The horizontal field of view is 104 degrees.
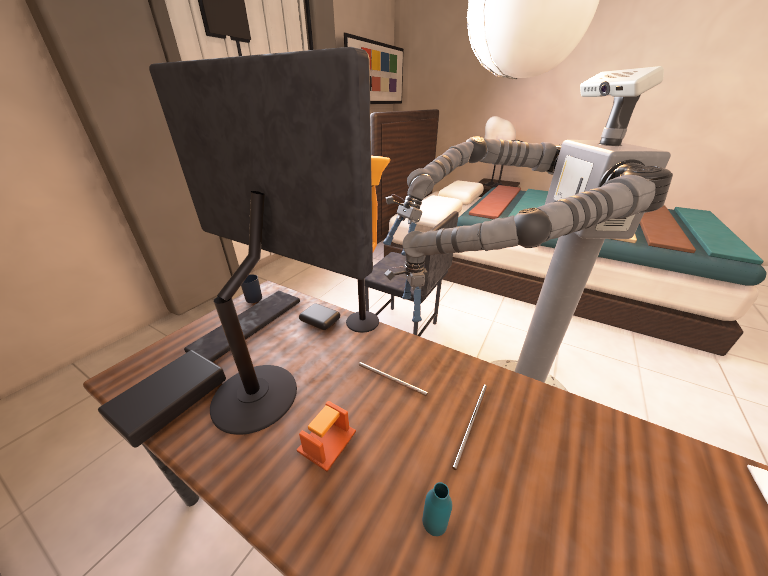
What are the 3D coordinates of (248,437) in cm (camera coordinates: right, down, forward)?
(-32.4, 35.7, 72.3)

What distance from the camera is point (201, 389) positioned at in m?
0.80

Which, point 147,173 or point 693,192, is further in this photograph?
point 693,192

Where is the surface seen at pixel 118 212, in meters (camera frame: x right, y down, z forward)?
(-1.678, -0.477, 1.911)

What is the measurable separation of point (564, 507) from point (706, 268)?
208.9cm

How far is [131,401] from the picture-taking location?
748 mm

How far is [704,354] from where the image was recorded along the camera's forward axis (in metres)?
2.01

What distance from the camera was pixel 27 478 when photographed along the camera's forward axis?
1335 mm

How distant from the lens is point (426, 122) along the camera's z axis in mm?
3118

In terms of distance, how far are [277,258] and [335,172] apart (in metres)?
2.83

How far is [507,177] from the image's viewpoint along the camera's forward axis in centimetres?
392.6

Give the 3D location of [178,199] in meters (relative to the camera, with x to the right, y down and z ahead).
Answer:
(-1.370, -0.590, 2.017)

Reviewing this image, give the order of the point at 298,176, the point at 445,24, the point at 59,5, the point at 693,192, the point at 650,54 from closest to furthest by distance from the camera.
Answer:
the point at 298,176 < the point at 59,5 < the point at 650,54 < the point at 693,192 < the point at 445,24

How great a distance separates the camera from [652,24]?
2.75 m

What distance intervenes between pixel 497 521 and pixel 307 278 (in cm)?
249.9

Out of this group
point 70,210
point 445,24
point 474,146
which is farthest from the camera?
point 445,24

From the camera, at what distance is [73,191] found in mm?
1710

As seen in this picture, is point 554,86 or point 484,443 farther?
point 554,86

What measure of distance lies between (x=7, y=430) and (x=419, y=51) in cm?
490.8

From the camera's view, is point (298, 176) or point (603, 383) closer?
point (298, 176)

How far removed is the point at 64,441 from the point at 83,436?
7.5cm

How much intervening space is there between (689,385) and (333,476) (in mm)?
2236

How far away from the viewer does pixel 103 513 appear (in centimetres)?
122.4
